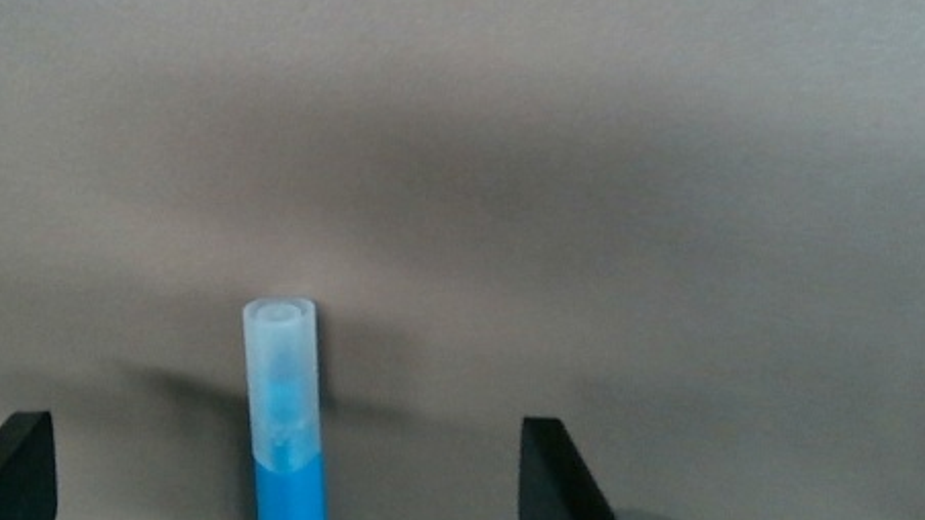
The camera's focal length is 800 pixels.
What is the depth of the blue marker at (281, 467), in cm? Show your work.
Real span ≈ 1.6 cm
Endpoints: (255, 469), (325, 466)
Apparent span = √((325 − 255)² + (469 − 466)²) = 70 px
Depth = focal length × real span / apparent span = 800 × 1.6 / 70 = 18.3 cm
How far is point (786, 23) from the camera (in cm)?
16.2
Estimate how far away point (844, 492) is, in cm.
18.5
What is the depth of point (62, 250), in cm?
17.5
